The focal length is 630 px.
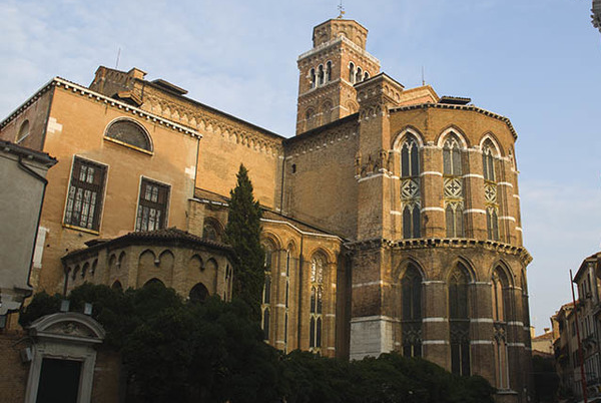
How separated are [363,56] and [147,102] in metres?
35.9

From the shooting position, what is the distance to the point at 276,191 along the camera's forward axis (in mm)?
44617

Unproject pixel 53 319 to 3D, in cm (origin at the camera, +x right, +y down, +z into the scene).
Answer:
(-644, 307, 1668)

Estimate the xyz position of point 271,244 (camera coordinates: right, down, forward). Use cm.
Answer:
(-155, 233, 3440)

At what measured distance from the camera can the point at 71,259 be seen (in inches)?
1068

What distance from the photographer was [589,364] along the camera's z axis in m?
48.9

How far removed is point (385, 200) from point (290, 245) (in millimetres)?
6342

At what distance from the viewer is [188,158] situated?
3256cm

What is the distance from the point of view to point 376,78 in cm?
3922

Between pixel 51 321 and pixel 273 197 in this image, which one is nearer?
pixel 51 321

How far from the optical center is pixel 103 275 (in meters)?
25.1

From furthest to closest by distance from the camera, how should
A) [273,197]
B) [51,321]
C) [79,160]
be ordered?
[273,197] → [79,160] → [51,321]

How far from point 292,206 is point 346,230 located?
611 centimetres

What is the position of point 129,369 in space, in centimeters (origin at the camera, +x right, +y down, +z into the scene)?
(-473, 466, 1765)

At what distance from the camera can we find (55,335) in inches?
658

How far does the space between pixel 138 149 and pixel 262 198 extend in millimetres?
13949

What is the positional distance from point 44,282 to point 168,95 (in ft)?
54.0

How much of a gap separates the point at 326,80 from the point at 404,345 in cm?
3873

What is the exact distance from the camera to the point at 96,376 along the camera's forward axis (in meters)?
17.6

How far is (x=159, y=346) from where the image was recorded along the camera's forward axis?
16877 mm

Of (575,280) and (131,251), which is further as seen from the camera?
(575,280)

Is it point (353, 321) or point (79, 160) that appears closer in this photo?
point (79, 160)

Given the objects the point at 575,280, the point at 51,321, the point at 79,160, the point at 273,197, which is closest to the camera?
the point at 51,321
